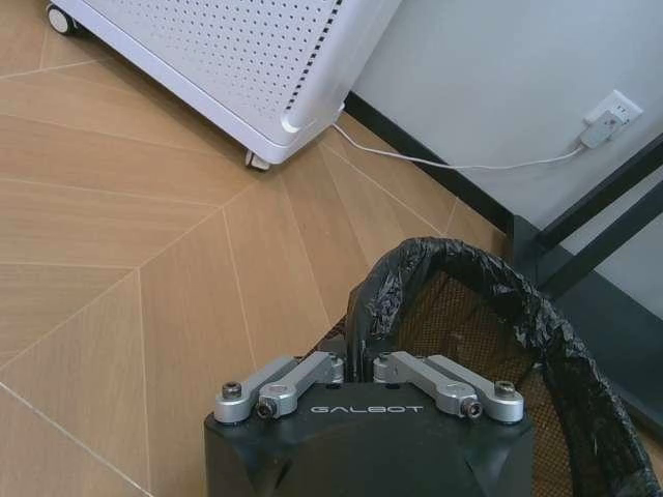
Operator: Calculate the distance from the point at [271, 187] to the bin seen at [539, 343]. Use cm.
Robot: 61.9
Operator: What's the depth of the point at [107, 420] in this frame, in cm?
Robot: 42.9
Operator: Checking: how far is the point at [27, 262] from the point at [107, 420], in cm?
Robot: 22.2
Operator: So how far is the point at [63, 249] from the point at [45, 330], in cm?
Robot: 11.9
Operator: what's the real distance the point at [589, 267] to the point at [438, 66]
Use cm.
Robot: 60.1
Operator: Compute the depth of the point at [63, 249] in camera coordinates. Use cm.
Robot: 52.3
